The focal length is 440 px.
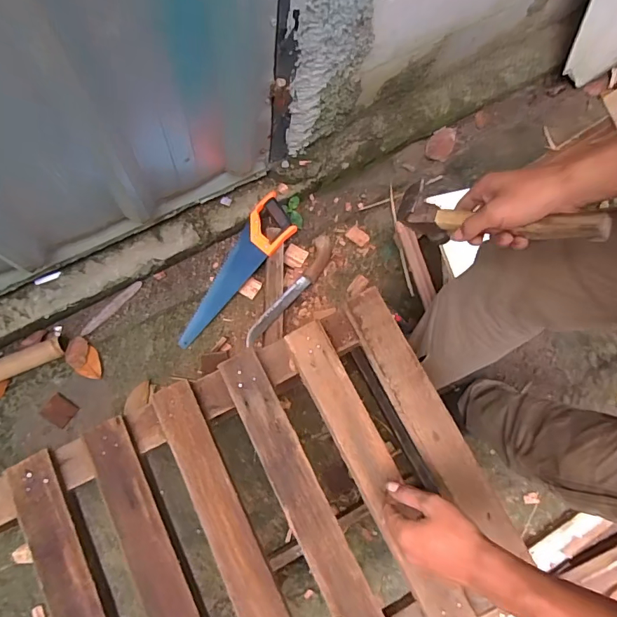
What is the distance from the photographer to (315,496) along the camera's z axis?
612 mm

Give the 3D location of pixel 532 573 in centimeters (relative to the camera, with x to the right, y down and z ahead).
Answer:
(19.9, 23.6, 40.9)

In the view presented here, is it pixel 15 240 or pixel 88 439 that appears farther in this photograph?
pixel 15 240

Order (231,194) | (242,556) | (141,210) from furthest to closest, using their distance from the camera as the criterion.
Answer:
(231,194)
(141,210)
(242,556)

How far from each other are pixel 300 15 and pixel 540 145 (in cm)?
89.8

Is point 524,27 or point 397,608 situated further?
point 524,27

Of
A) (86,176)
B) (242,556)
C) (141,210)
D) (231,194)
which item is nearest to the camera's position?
(242,556)

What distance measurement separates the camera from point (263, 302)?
1.100 metres

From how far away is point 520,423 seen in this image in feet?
2.501

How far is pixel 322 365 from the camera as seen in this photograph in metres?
0.645

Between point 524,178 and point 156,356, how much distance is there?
2.888 ft

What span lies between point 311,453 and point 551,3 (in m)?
1.288

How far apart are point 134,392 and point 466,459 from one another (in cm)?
73.7

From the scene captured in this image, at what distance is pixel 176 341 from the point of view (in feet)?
3.482

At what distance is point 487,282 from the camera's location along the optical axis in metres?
0.602

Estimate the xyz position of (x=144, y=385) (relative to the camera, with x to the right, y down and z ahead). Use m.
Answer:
(-0.388, 0.180, 1.028)

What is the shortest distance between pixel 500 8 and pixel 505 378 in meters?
0.909

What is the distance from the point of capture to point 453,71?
3.814 ft

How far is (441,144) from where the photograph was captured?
125.6 centimetres

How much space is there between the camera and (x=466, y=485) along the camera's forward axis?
2.049ft

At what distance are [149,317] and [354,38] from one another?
0.767 m

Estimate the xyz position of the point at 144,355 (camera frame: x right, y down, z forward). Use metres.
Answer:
(-0.395, 0.112, 1.043)

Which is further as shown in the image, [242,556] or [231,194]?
[231,194]
